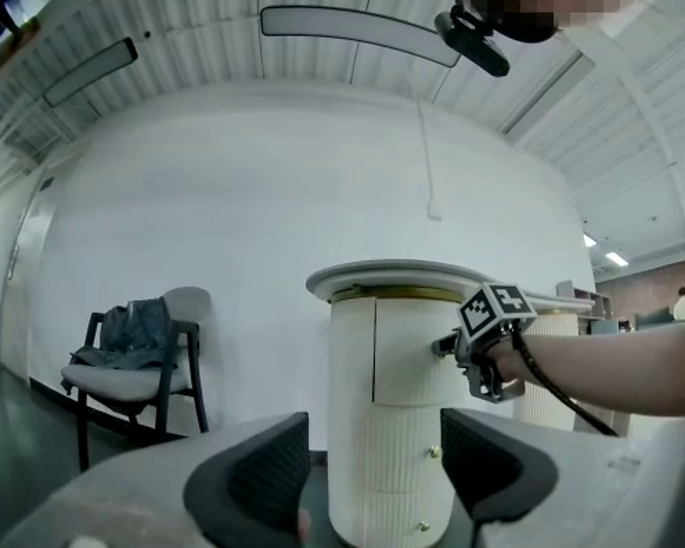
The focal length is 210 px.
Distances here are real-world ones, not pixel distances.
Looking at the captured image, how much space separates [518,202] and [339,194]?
133.4 centimetres

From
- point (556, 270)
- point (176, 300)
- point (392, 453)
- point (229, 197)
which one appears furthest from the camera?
point (556, 270)

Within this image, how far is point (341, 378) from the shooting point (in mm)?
435

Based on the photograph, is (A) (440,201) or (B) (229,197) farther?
(A) (440,201)

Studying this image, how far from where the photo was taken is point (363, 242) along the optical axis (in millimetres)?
1008

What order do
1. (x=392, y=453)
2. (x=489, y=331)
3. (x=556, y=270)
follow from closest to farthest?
1. (x=489, y=331)
2. (x=392, y=453)
3. (x=556, y=270)

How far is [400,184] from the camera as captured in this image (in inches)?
44.80

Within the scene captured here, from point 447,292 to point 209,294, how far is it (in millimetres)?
951

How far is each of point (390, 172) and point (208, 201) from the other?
99.9cm

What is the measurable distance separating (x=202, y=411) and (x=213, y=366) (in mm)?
253

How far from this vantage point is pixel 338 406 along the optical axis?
1.389 ft

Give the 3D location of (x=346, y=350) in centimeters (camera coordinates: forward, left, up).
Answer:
(44.1, -0.7, -16.9)

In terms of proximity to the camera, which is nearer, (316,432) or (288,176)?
(316,432)

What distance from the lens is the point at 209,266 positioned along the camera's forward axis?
3.008 feet

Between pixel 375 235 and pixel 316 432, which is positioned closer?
pixel 316 432

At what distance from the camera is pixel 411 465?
0.302 meters

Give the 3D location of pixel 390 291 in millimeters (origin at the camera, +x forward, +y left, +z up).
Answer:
(423, -100, -35)

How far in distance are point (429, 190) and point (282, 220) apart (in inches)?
33.03

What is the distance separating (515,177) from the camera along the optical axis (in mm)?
1330

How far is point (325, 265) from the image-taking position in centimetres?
96.0

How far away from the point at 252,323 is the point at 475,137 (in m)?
2.053

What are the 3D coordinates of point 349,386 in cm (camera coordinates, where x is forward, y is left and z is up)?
(41.0, -1.1, -24.3)

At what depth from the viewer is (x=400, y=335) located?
1.302 feet
